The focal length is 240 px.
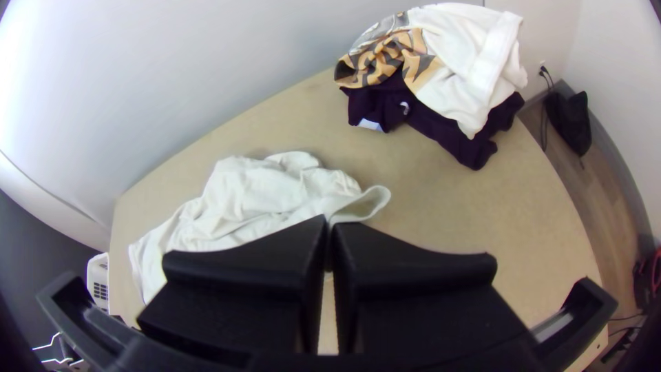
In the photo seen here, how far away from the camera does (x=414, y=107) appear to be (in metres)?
0.33

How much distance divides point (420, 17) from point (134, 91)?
24.78 inches

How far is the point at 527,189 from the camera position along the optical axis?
0.808ft

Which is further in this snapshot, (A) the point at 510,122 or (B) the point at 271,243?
(A) the point at 510,122

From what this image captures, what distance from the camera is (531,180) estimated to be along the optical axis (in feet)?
0.81

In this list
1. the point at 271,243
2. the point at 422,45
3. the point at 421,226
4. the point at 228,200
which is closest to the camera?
the point at 271,243

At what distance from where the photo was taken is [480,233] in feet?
0.82

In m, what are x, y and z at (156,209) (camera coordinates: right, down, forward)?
(-0.472, 0.138, 0.502)

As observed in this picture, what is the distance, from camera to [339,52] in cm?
54.3

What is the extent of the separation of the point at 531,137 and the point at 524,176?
0.07 meters

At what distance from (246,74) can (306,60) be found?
0.15 m

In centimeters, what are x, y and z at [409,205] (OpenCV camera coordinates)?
(10.6, 6.5, 30.5)

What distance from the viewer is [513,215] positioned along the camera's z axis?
23.9 cm

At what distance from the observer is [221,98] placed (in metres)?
0.54

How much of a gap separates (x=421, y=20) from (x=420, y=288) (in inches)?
12.37

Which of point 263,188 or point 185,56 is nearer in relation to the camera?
point 263,188

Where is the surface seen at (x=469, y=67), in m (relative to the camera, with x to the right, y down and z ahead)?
(0.145, -0.096, 0.205)

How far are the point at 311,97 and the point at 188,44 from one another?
307 mm

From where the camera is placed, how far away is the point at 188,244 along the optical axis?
382mm

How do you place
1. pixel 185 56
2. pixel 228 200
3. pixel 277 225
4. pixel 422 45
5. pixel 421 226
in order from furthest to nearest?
pixel 185 56, pixel 228 200, pixel 277 225, pixel 421 226, pixel 422 45

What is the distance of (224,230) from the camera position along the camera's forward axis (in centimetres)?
36.5

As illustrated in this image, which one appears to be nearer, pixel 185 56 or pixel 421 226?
pixel 421 226

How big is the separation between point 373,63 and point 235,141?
349 millimetres
